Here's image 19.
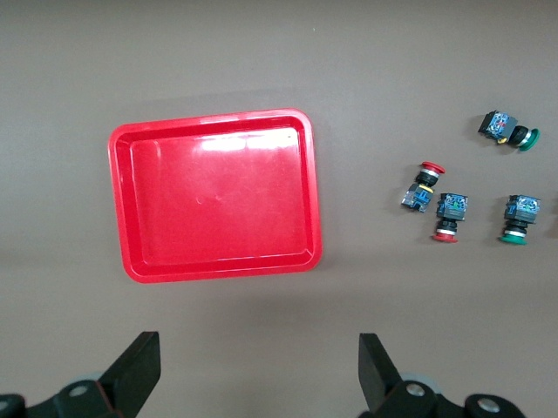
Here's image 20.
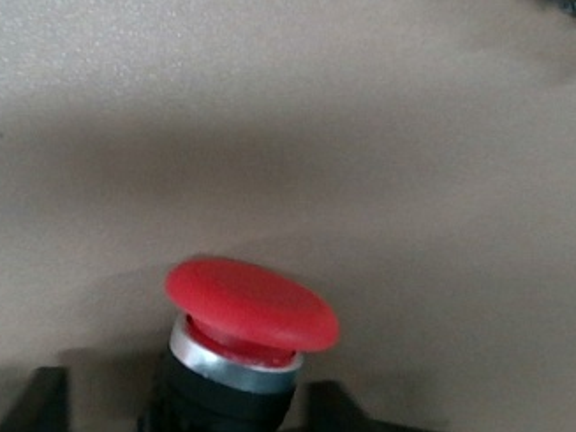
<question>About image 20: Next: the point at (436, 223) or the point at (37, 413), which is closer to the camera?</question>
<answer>The point at (37, 413)</answer>
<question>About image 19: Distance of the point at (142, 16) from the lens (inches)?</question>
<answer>21.6 inches</answer>
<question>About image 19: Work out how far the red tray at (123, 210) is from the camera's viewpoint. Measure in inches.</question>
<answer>22.0 inches</answer>
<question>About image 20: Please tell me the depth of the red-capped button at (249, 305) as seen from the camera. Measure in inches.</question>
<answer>5.9 inches</answer>
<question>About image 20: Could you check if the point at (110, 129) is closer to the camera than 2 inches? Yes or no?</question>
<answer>No</answer>
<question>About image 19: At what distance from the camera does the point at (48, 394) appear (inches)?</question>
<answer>24.5 inches</answer>
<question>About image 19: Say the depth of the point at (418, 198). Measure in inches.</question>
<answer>21.0 inches</answer>
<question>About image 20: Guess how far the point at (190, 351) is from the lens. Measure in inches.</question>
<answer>5.8 inches</answer>
